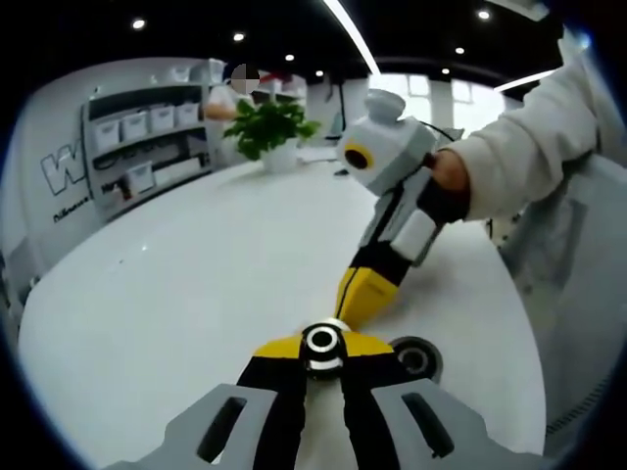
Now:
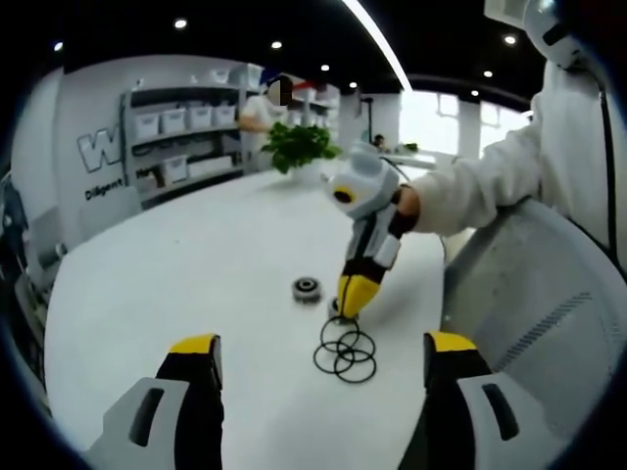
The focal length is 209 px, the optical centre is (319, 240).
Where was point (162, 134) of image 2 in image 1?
[123, 142]
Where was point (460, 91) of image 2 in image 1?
[430, 71]
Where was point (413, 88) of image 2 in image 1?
[382, 71]
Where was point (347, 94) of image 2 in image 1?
[313, 83]
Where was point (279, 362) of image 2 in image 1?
out of view
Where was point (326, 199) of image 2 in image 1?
[308, 182]
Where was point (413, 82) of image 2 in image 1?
[381, 65]
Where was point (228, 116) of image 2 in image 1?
[192, 113]
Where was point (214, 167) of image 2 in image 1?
[181, 171]
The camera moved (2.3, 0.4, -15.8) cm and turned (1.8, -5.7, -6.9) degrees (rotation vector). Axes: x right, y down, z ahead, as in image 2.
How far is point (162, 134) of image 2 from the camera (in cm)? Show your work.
Same point in image 1: (123, 142)
Lens distortion: too large to triangulate
Estimated depth ≈ 137.3 cm
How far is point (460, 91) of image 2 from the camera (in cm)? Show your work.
Same point in image 1: (430, 71)
Lens distortion: too large to triangulate
Estimated depth ≈ 317.1 cm
